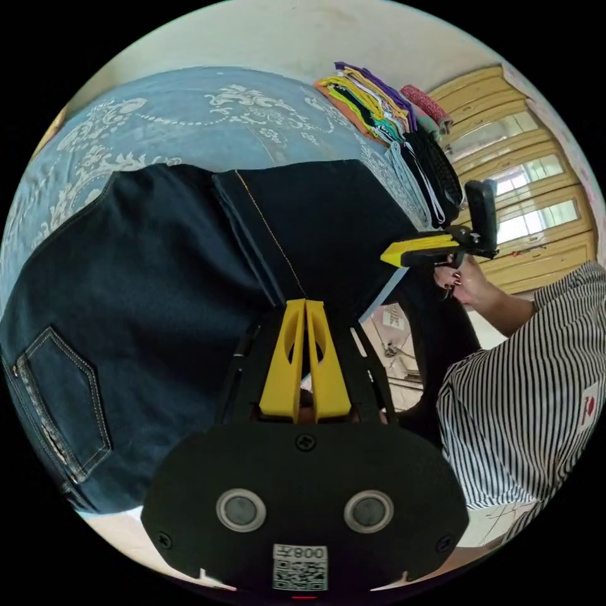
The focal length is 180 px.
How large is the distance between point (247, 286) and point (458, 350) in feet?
1.990

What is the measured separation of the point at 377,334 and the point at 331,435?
139.8 centimetres

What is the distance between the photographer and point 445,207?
55.1 cm

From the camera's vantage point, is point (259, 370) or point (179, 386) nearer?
point (259, 370)

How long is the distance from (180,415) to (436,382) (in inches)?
24.25

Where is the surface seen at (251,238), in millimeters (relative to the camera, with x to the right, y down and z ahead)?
(-65, -87, 202)

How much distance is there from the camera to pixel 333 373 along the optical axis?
7.6 centimetres

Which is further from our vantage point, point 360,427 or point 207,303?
point 207,303

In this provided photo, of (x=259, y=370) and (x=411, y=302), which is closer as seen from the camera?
(x=259, y=370)

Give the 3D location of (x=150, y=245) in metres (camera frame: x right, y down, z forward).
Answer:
(-0.177, -0.072, 0.149)

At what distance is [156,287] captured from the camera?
0.151 meters

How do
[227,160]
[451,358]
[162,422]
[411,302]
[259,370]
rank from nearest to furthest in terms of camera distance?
[259,370]
[162,422]
[227,160]
[451,358]
[411,302]

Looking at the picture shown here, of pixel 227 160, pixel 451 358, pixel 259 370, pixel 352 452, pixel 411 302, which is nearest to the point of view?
pixel 352 452

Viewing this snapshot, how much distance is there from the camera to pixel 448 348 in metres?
0.442

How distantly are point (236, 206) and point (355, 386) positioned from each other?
8.96 inches

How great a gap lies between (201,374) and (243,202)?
0.213 meters

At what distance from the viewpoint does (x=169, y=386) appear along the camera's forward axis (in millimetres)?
145

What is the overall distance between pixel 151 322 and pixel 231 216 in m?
0.154

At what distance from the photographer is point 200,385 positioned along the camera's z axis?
0.537ft

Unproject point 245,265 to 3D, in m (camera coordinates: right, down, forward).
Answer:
(-0.072, -0.053, 0.202)

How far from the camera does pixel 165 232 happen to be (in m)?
0.157

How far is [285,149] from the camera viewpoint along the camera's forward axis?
0.987 feet

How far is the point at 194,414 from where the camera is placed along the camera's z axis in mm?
155
